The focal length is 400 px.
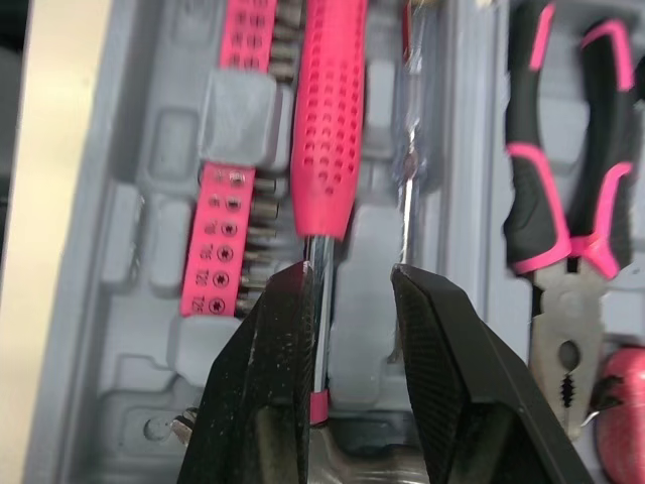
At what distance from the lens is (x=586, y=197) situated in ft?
0.460

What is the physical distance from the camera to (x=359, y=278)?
12.2 centimetres

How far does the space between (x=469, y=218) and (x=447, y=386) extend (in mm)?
75

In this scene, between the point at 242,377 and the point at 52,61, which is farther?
the point at 52,61

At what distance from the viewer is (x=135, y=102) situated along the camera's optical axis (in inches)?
4.90

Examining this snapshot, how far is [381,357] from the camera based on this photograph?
12.0 cm

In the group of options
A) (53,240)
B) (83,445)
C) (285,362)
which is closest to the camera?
(285,362)

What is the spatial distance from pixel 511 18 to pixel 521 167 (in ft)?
0.192

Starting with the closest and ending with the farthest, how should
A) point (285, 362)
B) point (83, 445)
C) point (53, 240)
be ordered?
point (285, 362) < point (83, 445) < point (53, 240)

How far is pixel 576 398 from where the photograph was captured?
12.7cm

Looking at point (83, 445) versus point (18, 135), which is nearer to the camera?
point (83, 445)

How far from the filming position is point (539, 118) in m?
0.139

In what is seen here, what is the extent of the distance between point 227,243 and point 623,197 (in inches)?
5.35

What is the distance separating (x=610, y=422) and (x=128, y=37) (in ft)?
0.657

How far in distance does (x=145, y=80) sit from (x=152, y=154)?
0.079 ft

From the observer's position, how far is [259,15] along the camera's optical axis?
0.420ft

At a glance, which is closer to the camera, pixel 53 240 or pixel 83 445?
pixel 83 445

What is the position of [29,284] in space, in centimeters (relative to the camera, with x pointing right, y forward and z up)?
(-9.5, 12.7, -1.3)

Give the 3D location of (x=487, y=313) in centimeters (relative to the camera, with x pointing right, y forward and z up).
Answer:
(5.2, 12.5, -2.2)

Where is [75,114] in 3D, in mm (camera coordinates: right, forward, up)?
(-85, 135, 45)

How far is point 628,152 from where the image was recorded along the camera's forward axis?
140 millimetres

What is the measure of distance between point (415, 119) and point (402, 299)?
0.071m

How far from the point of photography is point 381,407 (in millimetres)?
124
